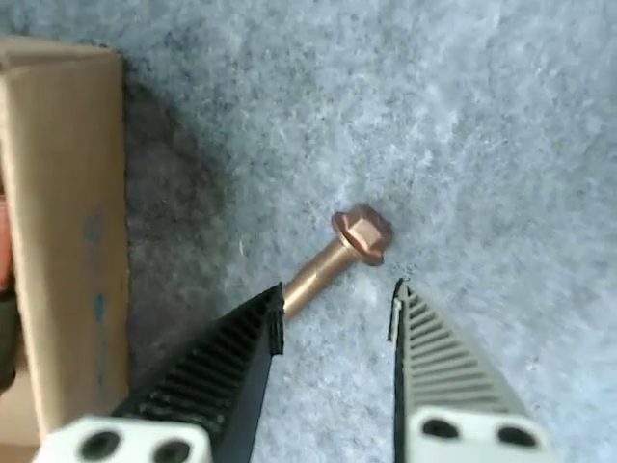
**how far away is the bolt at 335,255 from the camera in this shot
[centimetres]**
approx. 13.7 centimetres

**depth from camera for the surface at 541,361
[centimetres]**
approx. 16.4 centimetres

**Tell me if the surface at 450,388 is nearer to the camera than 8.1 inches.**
yes

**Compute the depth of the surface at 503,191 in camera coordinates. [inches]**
approx. 5.3 inches

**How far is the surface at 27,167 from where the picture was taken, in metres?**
approx. 0.073 metres

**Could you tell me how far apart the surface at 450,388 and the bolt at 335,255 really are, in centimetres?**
approx. 5.5 centimetres

